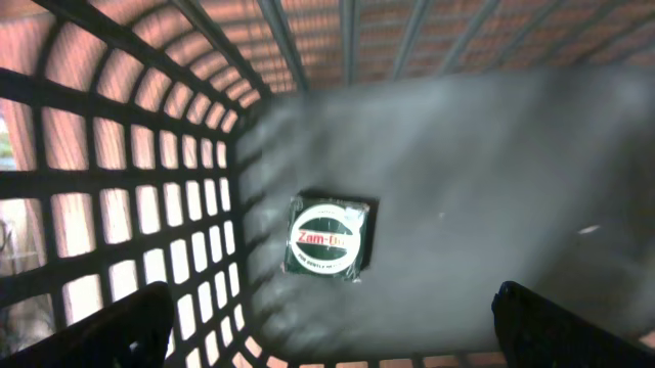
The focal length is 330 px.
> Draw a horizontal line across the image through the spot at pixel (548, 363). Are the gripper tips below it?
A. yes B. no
B
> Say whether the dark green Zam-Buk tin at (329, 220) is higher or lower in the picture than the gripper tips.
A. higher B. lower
A
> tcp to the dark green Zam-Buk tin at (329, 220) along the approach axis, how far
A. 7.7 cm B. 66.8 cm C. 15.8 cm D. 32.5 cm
C
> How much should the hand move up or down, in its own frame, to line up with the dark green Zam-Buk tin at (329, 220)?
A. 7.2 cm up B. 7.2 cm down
B
